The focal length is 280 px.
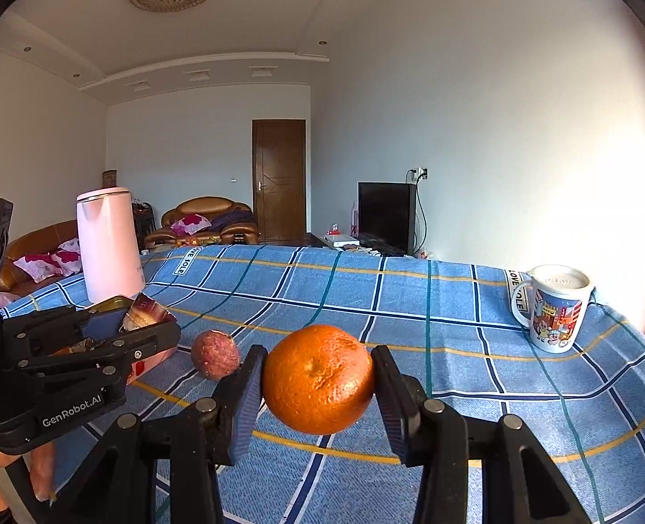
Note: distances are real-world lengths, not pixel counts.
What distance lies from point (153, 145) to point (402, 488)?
480.9 centimetres

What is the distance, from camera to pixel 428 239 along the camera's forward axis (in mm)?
1688

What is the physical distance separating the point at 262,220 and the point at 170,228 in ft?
5.141

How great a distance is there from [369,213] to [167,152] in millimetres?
3484

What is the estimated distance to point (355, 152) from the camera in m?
2.662

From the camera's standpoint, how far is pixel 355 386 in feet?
0.301

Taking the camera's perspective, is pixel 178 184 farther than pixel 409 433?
Yes

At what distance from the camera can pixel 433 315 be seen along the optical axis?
36.5cm

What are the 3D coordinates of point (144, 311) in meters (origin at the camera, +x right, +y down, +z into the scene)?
(-0.114, 0.030, 0.149)

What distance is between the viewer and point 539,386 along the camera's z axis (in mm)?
202

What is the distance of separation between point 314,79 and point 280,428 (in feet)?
15.461

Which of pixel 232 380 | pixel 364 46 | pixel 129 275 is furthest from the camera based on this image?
pixel 364 46

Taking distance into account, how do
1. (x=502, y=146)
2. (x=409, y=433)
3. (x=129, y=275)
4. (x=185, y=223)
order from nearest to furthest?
(x=409, y=433), (x=129, y=275), (x=502, y=146), (x=185, y=223)

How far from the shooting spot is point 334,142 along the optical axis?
321.9 centimetres

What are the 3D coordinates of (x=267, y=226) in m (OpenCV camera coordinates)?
(-0.902, -0.594, 4.508)

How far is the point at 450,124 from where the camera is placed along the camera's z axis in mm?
1319

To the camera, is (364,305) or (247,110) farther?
(247,110)

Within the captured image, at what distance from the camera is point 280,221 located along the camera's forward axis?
4.557 m

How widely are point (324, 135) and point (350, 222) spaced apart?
59.51 inches

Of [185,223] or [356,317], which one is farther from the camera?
[185,223]

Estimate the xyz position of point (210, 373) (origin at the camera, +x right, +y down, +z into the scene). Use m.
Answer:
(-0.105, 0.103, 0.228)

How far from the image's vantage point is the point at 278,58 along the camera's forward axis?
2.993 m

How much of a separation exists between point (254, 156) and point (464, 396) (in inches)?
178.40
